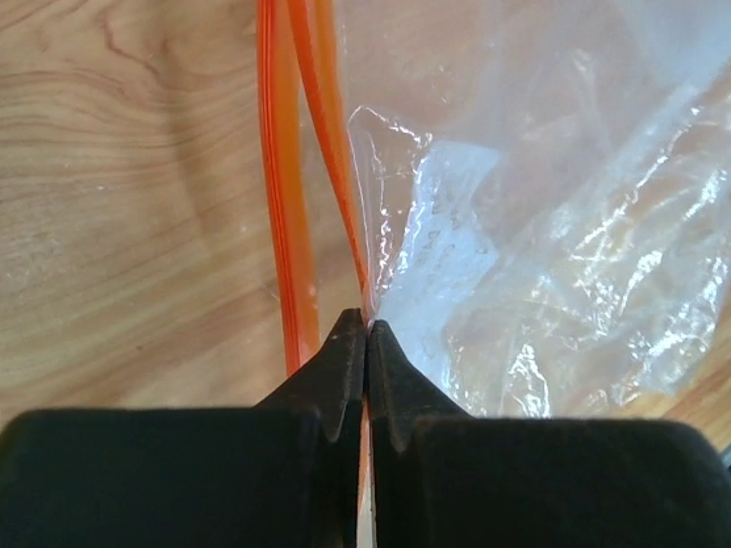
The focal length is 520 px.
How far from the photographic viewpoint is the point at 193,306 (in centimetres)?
19.2

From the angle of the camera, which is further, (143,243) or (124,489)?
(143,243)

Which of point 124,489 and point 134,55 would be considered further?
point 134,55

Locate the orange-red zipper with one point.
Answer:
(284,180)

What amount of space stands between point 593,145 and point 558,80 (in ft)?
0.13

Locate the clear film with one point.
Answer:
[571, 206]

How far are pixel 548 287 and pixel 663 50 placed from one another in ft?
0.43

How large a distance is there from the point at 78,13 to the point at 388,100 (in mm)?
109

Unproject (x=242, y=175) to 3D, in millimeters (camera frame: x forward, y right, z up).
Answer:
(187, -45, 36)

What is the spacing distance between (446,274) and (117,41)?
0.509 ft

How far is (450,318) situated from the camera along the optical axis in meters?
0.24

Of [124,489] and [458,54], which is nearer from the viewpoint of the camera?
[124,489]

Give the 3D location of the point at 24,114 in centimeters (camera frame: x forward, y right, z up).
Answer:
(15.6, -10.5, 4.9)

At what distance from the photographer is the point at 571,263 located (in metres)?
0.26

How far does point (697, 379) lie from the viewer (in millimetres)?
332

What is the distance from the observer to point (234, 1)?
0.561ft

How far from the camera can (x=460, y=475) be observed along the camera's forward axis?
3.3 cm

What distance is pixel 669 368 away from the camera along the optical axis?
31.5cm

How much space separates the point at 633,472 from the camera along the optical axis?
3.3 cm
